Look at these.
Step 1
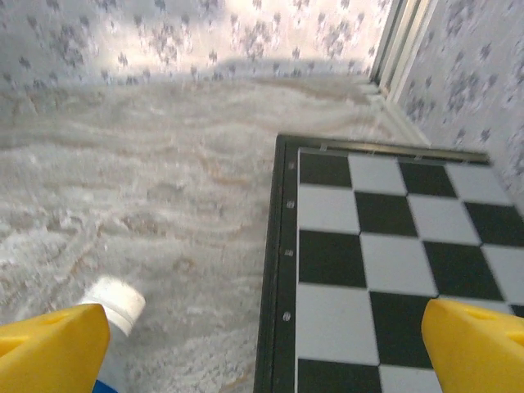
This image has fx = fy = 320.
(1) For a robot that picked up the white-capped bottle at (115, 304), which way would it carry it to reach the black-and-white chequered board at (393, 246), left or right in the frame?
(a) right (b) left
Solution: (a)
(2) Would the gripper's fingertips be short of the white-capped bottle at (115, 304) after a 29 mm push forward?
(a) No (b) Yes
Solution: (b)
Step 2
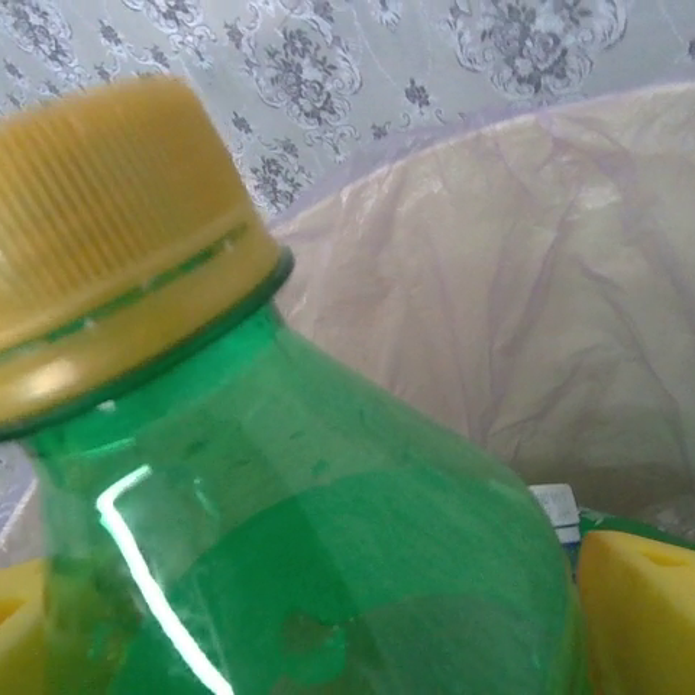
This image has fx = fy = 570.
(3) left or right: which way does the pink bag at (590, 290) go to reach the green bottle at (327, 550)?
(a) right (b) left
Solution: (b)
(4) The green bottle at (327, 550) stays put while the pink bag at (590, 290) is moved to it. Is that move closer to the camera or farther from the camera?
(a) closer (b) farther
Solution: (a)
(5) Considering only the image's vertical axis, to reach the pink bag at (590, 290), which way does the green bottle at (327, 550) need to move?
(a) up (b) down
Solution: (a)
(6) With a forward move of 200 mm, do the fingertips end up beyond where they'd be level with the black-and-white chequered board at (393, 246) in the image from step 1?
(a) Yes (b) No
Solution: (a)
